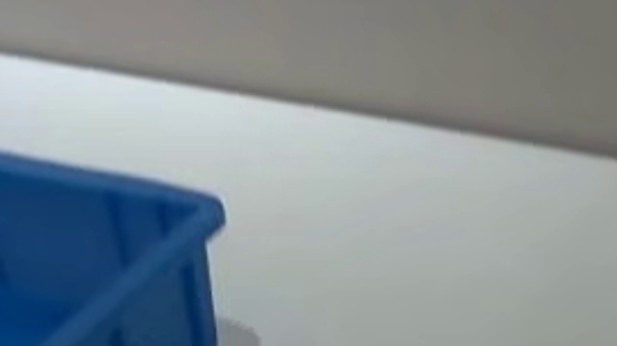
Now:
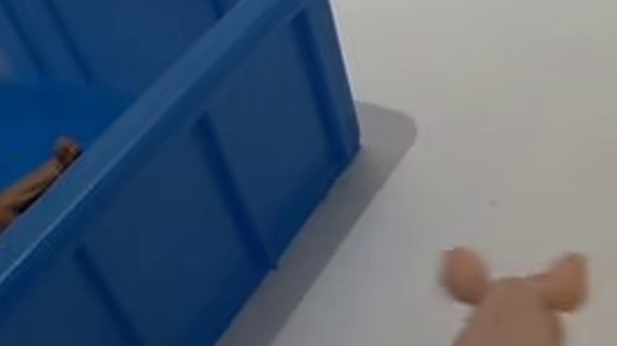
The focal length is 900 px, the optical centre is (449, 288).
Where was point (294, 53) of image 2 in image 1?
[179, 287]
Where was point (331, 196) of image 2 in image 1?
out of view
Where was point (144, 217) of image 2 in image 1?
out of view
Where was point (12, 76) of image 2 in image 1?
out of view
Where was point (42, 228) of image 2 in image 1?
out of view
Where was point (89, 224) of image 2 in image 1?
out of view
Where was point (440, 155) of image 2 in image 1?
out of view
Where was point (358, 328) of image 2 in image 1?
out of view
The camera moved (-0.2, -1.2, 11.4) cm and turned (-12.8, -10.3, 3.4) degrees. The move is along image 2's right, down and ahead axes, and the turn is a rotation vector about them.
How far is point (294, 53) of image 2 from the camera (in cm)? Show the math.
Match in image 1: (179, 287)
Lens distortion: small
Corrected for the turn = (179, 287) rotated by (12.8, 10.3, -3.4) degrees = (339, 97)
Shift in x = 339 - 294 = 45 px
Pixels from centre = 339 - 449 = -110 px
Depth = (focal length * move right - pixels from centre * move ahead) / shift = (900 * (-0.2) - (-110) * 11.4) / 45 = (-180 - (-1254)) / 45 = 1074 / 45 = 23.9 cm
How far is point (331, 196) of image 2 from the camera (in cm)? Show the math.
Match in image 1: out of view, so can't triangulate
Estimated depth ~ 27.6 cm
